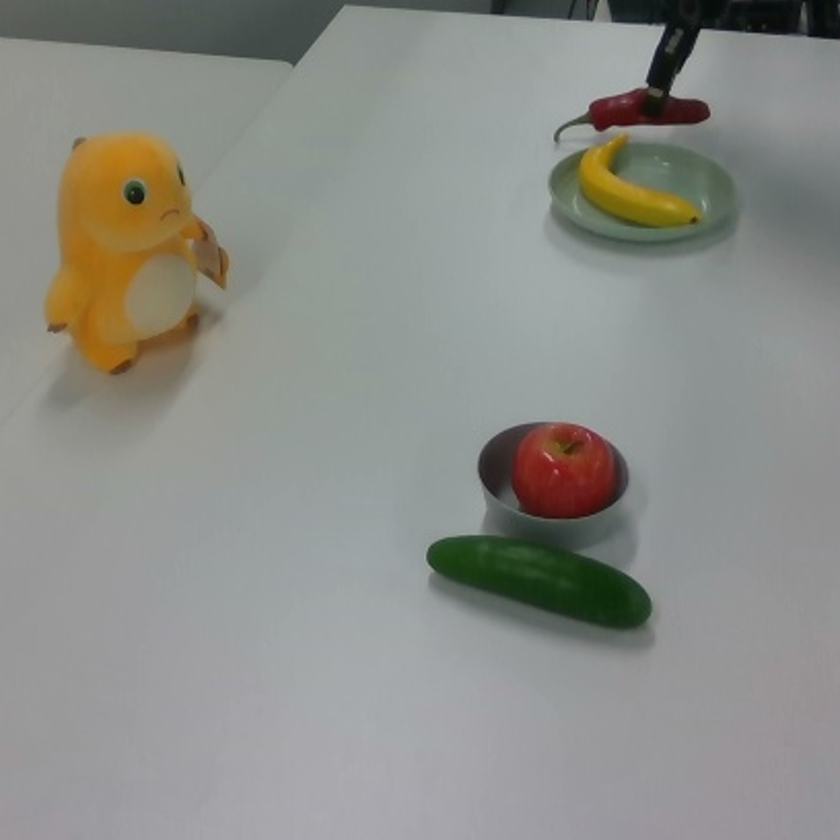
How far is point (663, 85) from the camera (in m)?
1.419
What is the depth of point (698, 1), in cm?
136.2
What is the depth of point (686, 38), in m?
1.387
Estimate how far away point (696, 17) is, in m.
1.372
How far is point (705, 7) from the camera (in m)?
1.364
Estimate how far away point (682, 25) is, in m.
1.382
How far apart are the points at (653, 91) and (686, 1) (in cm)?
11.5
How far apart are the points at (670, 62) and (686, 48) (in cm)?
4.4
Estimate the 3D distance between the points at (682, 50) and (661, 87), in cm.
4.5
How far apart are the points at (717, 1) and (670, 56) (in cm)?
7.5
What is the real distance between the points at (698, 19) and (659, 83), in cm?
8.1
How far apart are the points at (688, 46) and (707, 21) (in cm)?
3.9
